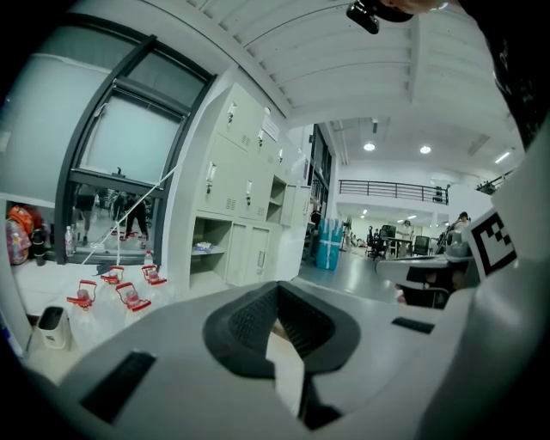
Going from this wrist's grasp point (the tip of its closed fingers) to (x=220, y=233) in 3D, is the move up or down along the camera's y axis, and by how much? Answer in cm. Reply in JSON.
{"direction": "down", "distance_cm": 4.8}

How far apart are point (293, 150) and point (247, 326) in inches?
59.97

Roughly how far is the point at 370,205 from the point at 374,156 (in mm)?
2312

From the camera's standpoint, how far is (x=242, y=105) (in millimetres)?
697

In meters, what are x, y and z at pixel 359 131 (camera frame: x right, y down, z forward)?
(3.206, -3.376, 3.847)

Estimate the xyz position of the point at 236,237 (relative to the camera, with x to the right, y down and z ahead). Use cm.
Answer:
(-25.0, 11.8, 81.0)

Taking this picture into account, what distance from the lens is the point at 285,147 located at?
1192mm

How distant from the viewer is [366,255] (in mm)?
3860

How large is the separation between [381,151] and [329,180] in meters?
2.754

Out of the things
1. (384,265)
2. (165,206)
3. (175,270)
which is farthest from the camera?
(165,206)

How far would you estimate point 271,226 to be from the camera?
116.7 cm

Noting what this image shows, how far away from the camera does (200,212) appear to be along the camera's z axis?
620 millimetres

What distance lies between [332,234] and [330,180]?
3.931 metres

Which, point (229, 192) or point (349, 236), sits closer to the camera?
point (229, 192)

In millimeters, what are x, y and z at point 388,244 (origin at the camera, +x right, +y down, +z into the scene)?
(3652, 816, 3385)

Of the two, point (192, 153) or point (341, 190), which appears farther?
point (341, 190)

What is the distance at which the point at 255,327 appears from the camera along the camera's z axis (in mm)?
74

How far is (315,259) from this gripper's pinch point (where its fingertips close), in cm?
236.9

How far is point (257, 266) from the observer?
2.565ft

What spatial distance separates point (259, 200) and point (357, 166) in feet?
20.064

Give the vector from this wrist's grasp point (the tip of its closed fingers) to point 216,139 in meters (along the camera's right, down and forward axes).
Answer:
(-0.337, -0.498, 0.506)

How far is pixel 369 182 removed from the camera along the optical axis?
478.4cm

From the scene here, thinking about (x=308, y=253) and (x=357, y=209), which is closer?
(x=308, y=253)

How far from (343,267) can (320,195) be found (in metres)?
2.837

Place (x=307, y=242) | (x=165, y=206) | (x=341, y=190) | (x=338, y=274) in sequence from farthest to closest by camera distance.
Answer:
(x=341, y=190), (x=307, y=242), (x=338, y=274), (x=165, y=206)

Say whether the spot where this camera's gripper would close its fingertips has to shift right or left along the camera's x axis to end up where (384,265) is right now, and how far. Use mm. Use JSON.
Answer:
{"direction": "right", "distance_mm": 145}

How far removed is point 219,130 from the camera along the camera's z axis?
2.029 feet
